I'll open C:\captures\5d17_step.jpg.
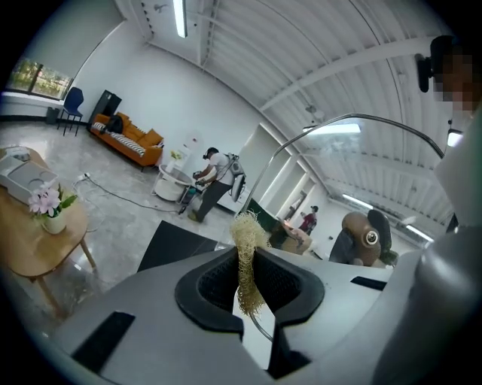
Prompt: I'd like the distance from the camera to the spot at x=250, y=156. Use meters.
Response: About 3.13 m.

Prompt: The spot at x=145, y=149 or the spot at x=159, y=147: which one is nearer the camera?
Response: The spot at x=145, y=149.

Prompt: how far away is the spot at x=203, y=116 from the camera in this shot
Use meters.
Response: About 2.33 m.

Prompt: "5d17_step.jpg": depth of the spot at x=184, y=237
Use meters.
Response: About 0.31 m.

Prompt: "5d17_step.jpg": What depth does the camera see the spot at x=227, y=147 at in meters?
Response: About 2.77 m.

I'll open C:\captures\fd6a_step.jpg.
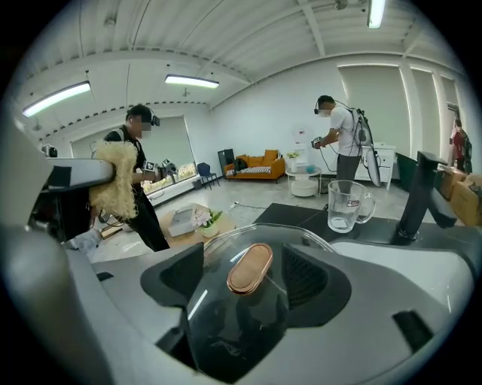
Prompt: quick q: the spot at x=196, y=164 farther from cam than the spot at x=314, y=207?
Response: Yep.

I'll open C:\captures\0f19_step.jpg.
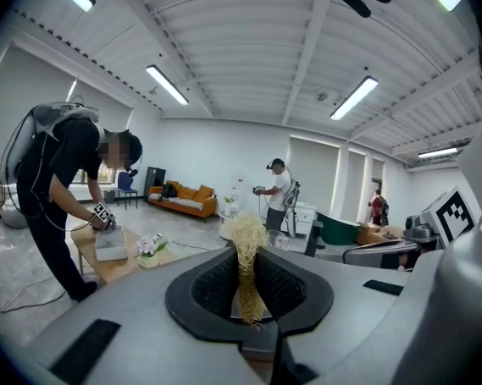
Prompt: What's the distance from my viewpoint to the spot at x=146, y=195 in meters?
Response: About 3.25 m.

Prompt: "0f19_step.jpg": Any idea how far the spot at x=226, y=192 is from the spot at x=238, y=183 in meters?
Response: About 0.45 m.

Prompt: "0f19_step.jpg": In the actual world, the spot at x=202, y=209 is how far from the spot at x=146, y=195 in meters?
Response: About 1.99 m.

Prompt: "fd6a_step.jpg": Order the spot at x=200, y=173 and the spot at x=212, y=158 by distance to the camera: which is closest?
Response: The spot at x=200, y=173.

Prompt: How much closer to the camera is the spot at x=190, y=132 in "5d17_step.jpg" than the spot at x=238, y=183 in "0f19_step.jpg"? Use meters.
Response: 0.73 m.

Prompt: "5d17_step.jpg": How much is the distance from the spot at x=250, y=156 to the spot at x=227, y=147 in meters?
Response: About 0.70 m.

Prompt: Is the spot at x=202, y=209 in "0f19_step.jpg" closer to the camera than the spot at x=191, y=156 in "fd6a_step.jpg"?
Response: Yep.

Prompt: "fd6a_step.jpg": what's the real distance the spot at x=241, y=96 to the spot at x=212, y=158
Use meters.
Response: About 2.27 m.

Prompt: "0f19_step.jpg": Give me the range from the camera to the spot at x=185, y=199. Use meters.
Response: About 3.13 m.

